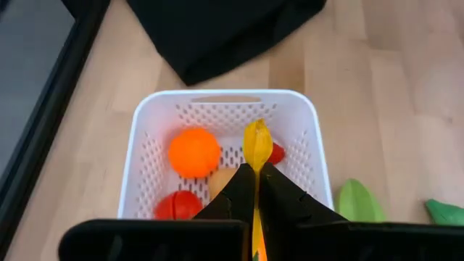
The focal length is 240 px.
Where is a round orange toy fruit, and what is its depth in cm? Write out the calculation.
Position in the image: (193, 152)
Endpoints: (168, 152), (220, 152)
Size in the image = 220 - 168 = 52 px
Actual size ~ 5.0 cm
Depth = focal length * actual size / size in the image = 240 * 5.0 / 52 = 23.1 cm
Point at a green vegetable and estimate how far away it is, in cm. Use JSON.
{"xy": [358, 206], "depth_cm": 21.5}
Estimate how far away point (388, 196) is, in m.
0.254
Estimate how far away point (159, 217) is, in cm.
20.2
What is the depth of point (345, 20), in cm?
34.8
